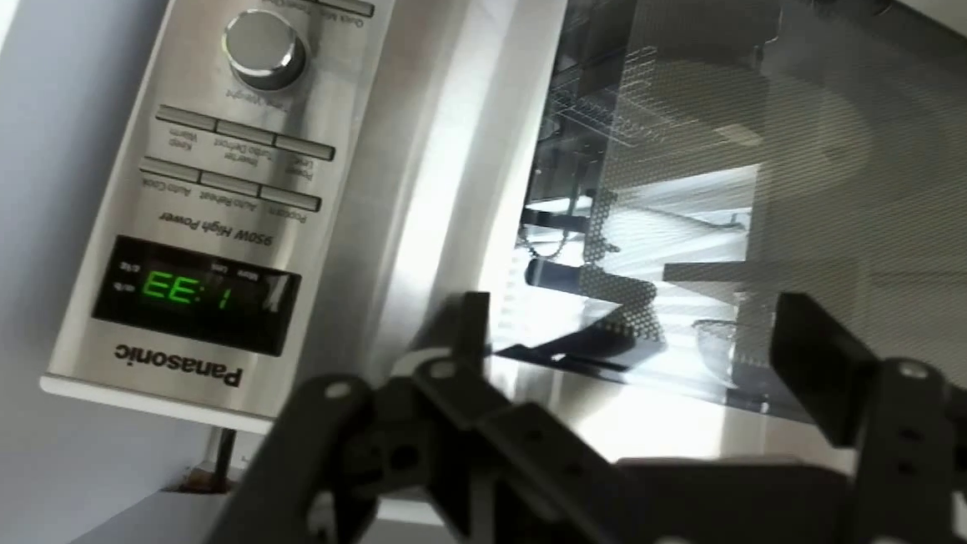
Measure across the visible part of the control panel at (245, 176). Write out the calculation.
Physical size ≈ 8.3 cm
Edge pixels: (121, 144), (339, 201)
Size in the image = sqrt((339 - 121)^2 + (201 - 144)^2) = 225 px
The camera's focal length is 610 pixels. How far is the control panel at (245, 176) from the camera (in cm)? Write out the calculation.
Depth = focal length * physical size / size in the image = 610 * 8.3 / 225 = 22.5 cm
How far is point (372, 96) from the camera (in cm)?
24.3
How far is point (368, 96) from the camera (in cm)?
24.3
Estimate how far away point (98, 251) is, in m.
0.22
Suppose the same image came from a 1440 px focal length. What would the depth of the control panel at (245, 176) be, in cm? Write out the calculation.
Depth = focal length * physical size / size in the image = 1440 * 8.3 / 225 = 53.1 cm
